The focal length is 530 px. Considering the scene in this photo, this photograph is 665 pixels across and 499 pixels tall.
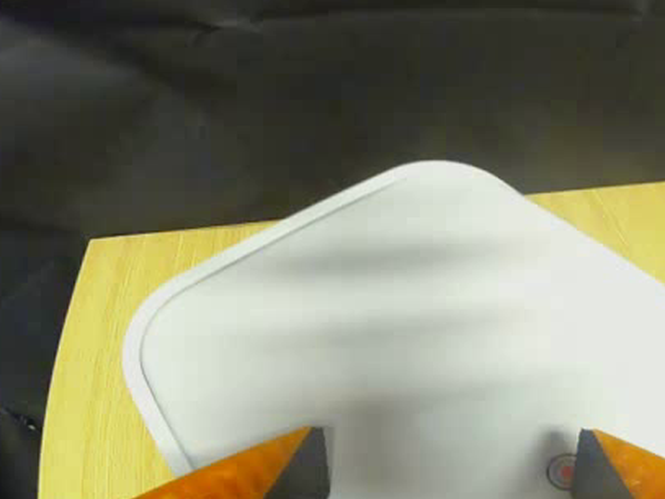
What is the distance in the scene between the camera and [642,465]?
11.0 cm

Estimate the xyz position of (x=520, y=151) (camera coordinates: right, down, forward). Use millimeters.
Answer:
(195, -118, 513)

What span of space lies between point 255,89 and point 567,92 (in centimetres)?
28.6

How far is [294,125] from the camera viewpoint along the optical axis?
457 millimetres

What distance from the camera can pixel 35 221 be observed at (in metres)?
0.523

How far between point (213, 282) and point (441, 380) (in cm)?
11.7

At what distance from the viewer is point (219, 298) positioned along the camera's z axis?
238mm

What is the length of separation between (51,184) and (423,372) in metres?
0.453

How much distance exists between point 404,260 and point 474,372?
0.234 ft

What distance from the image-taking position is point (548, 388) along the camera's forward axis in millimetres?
189

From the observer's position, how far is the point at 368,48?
0.382 meters

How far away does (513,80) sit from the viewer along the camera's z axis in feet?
1.374

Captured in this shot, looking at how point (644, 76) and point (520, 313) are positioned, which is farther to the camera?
point (644, 76)

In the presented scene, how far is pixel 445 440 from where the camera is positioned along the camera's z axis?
0.181m

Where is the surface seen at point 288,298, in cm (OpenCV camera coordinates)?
(-2.0, 2.5, 23.5)

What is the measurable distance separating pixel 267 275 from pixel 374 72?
24.7cm

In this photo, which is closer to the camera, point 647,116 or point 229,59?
point 229,59

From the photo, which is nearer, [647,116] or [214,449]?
[214,449]

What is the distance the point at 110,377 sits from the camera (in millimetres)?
524

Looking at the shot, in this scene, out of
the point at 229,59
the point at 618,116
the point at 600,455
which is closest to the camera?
the point at 600,455

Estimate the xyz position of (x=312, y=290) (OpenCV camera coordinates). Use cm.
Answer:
(-0.9, 2.1, 23.7)

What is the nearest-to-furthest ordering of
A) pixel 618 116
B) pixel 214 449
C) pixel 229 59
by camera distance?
pixel 214 449 < pixel 229 59 < pixel 618 116

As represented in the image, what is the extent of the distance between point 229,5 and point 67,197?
11.85 inches
